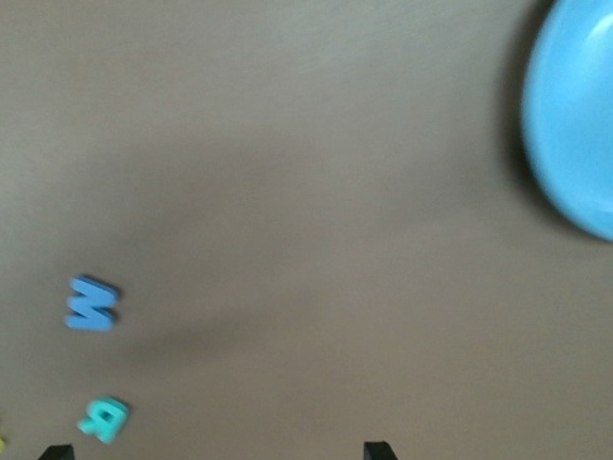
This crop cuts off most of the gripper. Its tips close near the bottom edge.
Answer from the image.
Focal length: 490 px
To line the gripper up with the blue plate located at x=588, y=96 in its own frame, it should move 9in right and 6in up.
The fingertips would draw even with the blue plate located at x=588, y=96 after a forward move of 6in.
